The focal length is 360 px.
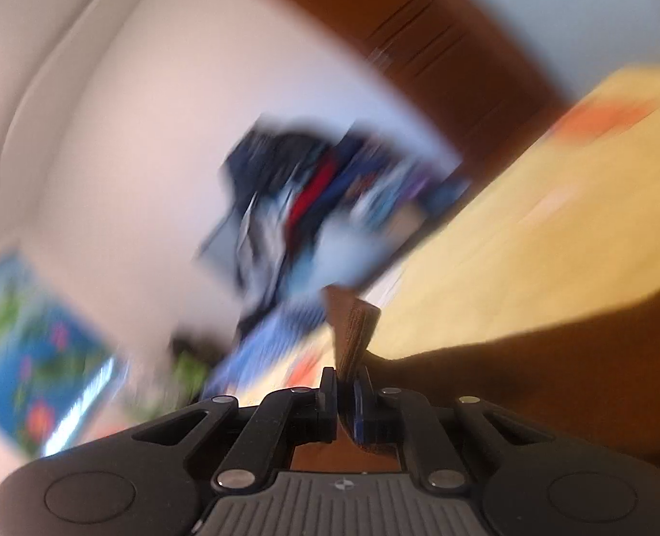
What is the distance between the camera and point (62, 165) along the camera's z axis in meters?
2.32

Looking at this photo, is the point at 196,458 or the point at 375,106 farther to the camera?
the point at 375,106

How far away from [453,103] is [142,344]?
2914 millimetres

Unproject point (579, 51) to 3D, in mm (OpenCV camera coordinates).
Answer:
(1420, -1303, 1412)

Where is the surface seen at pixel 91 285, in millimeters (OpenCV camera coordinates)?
(-2053, 113, 2579)

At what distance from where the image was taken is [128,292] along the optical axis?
8.881ft

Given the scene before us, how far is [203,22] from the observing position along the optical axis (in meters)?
1.92

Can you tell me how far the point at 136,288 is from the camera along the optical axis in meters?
2.70

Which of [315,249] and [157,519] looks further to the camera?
[315,249]

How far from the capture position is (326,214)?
1923 millimetres

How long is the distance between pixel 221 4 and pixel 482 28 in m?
1.73

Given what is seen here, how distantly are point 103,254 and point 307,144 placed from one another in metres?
2.02

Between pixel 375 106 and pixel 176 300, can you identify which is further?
pixel 176 300

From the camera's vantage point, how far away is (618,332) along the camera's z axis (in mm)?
172

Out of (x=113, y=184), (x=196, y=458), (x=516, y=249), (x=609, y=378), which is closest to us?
(x=196, y=458)

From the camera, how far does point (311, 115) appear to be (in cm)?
213.3

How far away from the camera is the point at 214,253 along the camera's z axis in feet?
8.44

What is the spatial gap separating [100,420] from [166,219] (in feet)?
5.06

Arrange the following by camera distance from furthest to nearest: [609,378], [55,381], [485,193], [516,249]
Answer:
1. [55,381]
2. [485,193]
3. [516,249]
4. [609,378]

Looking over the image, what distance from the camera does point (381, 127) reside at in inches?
83.80

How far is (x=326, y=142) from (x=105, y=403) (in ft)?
7.42

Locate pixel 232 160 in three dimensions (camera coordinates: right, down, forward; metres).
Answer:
(-0.600, -0.662, 2.074)

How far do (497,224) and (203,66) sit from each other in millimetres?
2366
